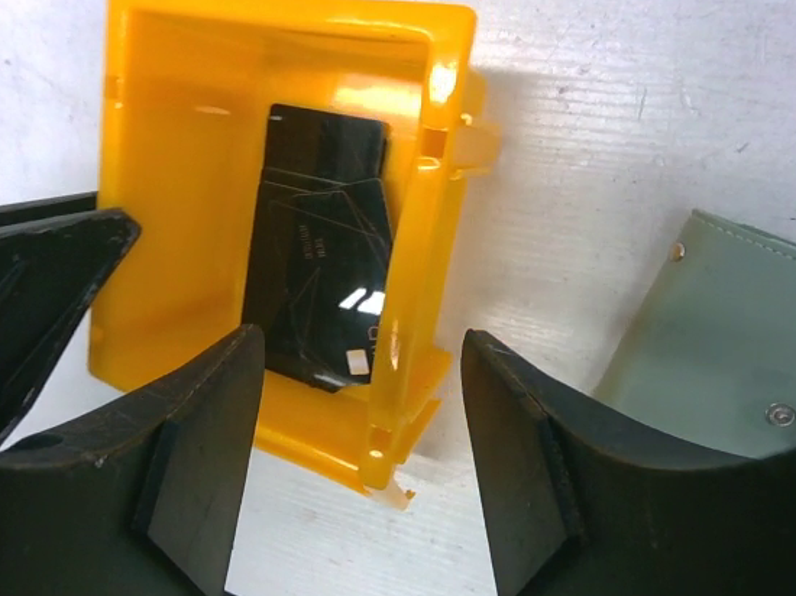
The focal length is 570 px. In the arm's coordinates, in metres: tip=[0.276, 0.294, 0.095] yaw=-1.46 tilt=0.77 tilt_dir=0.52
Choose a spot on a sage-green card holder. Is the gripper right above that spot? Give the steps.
Sage-green card holder: pixel (724, 363)
Going straight down, the gripper lands at: (385, 322)
Gap right in the image ≈ 0.101 m
Gap up in the image ≈ -0.021 m
Image right, in the arm's axes = (cos(yaw), sin(yaw)) = (cos(-1.46), sin(-1.46)) = (0.111, -0.994)
Image up, in the arm's axes = (-sin(yaw), cos(yaw)) = (0.994, 0.111)
Move = gap right × image right + gap up × image up = 0.101 × (0.111, -0.994) + (-0.021) × (0.994, 0.111) = (-0.010, -0.103) m
Target = tip + move = (0.276, 0.294) + (-0.010, -0.103) = (0.266, 0.191) m
Length of the move = √((-0.010)² + (-0.103)²) = 0.103 m
Lined up (within 0.02 m)? 0.103 ≥ 0.02, so no
